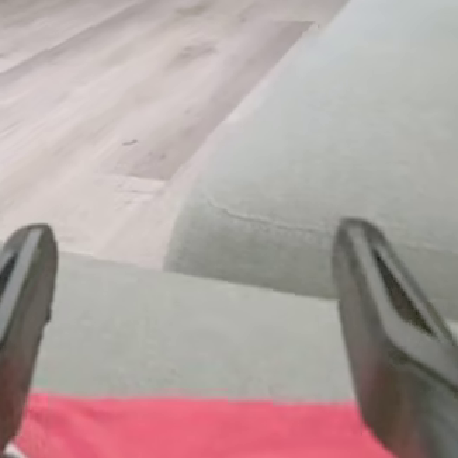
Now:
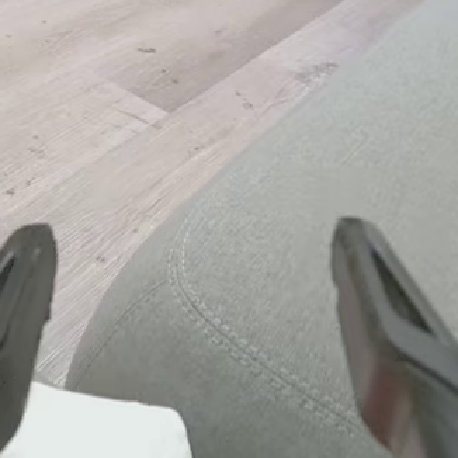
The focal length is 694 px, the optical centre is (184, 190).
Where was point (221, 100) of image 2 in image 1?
[205, 159]
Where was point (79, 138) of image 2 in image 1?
[100, 219]
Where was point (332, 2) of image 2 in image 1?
[271, 63]
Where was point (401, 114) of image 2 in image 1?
[333, 75]
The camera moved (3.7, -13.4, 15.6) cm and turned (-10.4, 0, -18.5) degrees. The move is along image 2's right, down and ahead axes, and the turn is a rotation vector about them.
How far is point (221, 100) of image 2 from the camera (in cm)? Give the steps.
Match in image 1: (205, 159)
Lens distortion: small
Corrected for the turn = (205, 159) rotated by (10.4, 0, 18.5) degrees = (235, 41)
Parallax in y = 41 − 100 = -59 px
Pixels from centre = 41 − 190 = -149 px
Depth = (focal length × move down − pixels from centre × move ahead) ÷ parallax = (694 × (-13.4) − (-149) × 15.6) ÷ (-59) = (-9299.6 − (-2324.4)) ÷ (-59) = -6975.2 ÷ (-59) = 118.2 cm
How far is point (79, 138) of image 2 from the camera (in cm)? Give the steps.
Match in image 1: (100, 219)
Lens distortion: small
Corrected for the turn = (100, 219) rotated by (10.4, 0, 18.5) degrees = (114, 66)
Parallax in y = 66 − 138 = -72 px
Pixels from centre = 66 − 190 = -124 px
Depth = (focal length × move down − pixels from centre × move ahead) ÷ parallax = (694 × (-13.4) − (-124) × 15.6) ÷ (-72) = (-9299.6 − (-1934.4)) ÷ (-72) = -7365.2 ÷ (-72) = 102.3 cm
